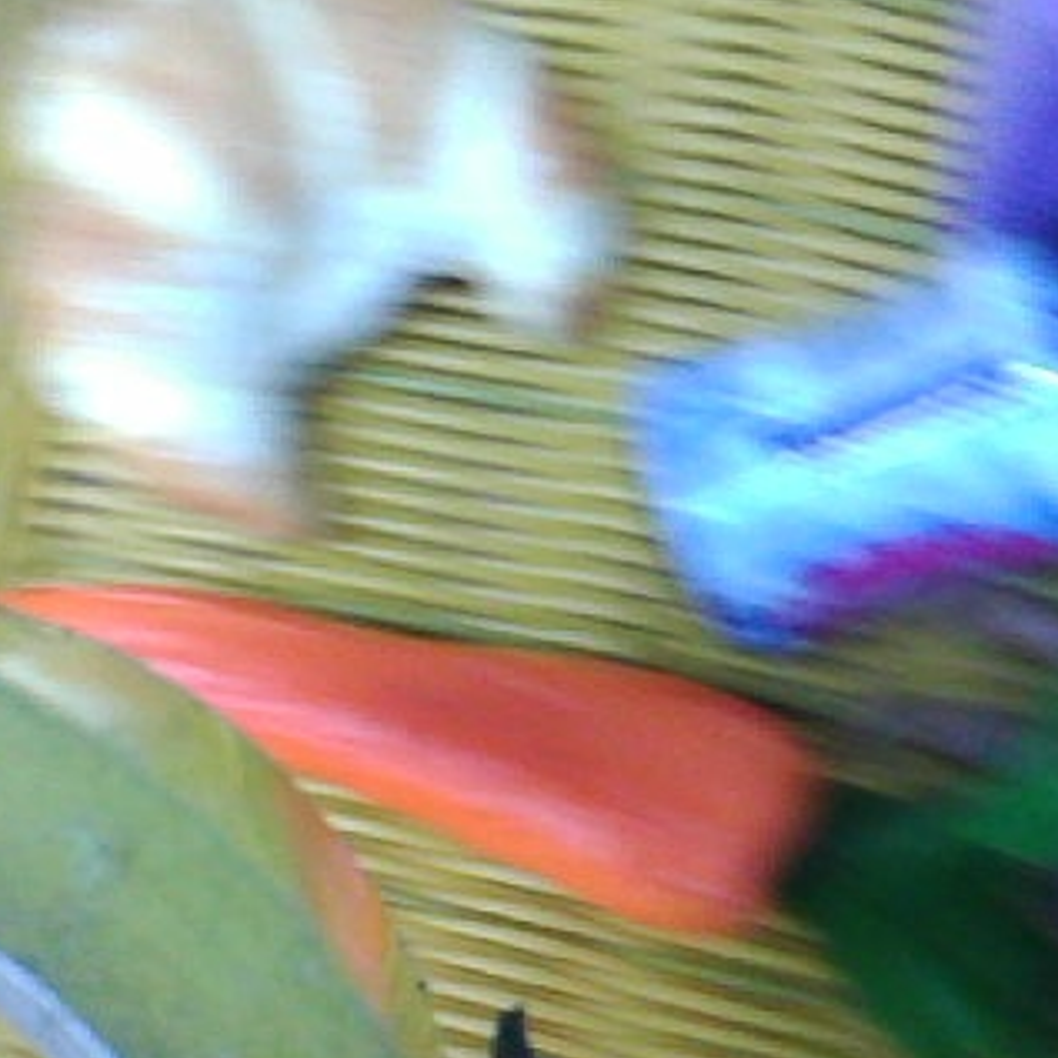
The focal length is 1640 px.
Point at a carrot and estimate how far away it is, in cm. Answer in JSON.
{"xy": [629, 782], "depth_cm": 25.2}
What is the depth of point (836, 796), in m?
0.271
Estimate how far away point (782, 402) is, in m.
0.245
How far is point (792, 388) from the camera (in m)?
0.245
